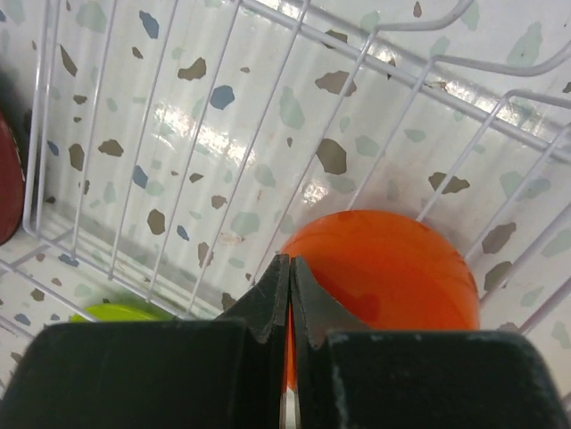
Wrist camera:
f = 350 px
(1) Quick one: depth of the surface at [32, 334]? Round it.
Solution: 33 cm
(2) How much is the distance from the surface at [32, 334] to the surface at [367, 232]? Round it.
Solution: 34 cm
(3) Quick one: how much further out is the surface at [195, 37] than the surface at [367, 232]? Round it.
Solution: 4 cm
(4) Estimate the extra distance from the camera to the surface at [250, 125] compared with the surface at [331, 269]. Round it.
Solution: 6 cm
(5) I want the depth gap: how far behind the surface at [281, 204] is the surface at [91, 255]? Round it.
Solution: 6 cm
(6) What's the as-the-crow-flies distance from the surface at [250, 125] to the surface at [331, 269]? Round it.
Solution: 10 cm
